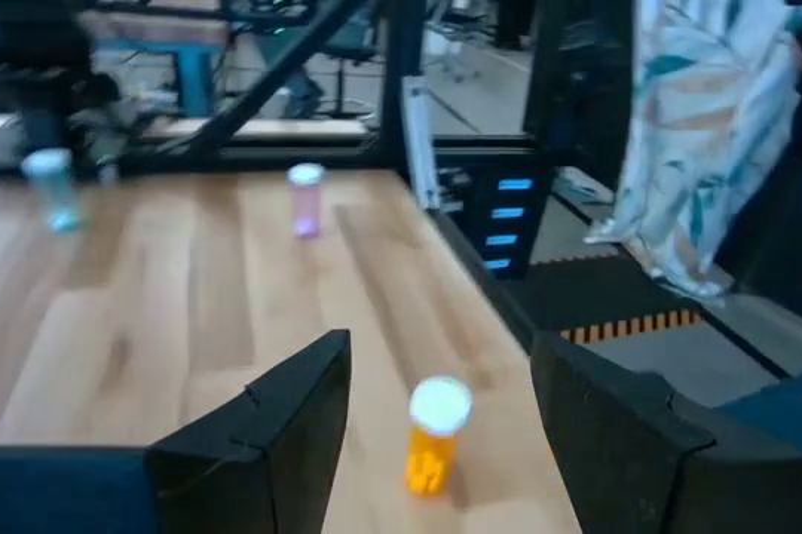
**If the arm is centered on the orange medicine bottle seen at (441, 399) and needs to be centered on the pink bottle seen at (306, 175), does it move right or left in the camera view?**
Left.

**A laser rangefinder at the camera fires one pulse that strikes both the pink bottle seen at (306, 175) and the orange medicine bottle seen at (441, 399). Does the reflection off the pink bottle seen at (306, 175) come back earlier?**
No.

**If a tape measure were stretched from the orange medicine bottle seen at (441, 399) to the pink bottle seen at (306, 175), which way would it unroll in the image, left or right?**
Left.

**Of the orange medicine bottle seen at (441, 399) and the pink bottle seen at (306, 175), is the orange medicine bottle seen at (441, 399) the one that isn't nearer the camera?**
No.

